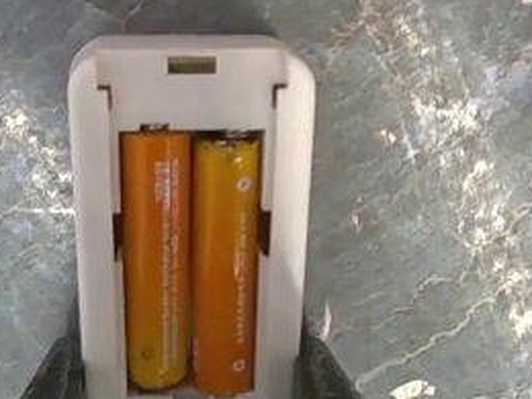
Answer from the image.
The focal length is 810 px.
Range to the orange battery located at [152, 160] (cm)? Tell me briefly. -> 11.7 cm from the camera.
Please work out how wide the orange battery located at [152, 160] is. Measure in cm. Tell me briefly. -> 1.0 cm, roughly.
